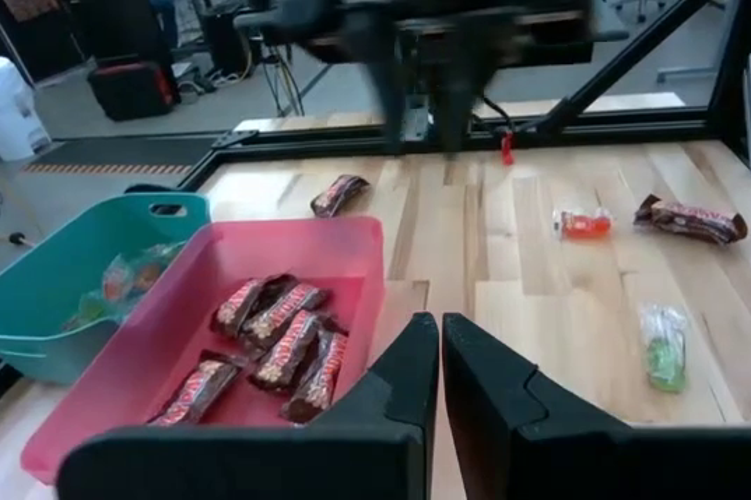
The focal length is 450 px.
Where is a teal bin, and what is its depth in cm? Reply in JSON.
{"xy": [13, 316], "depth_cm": 40.0}
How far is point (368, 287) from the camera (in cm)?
36.0
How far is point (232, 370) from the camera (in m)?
0.363
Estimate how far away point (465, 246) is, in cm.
48.0
